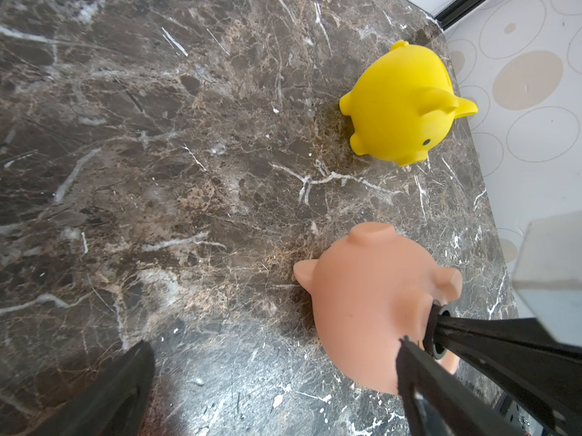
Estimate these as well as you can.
**quick q: the surface at x=365, y=349 under 40 centimeters from the cam? True or false?**
True

**Looking at this photo, what's the depth of the surface at x=6, y=281? Roughly is fine.**
12 centimeters

**The surface at x=475, y=227 — depth? Roughly is fine.**
51 centimeters

**How far off is the surface at x=72, y=362 from whoever took this picture? Roughly is fine.**
13 centimeters

**How far is the surface at x=306, y=290 from me, looking through this camera? Roughly is fine.**
24 centimeters

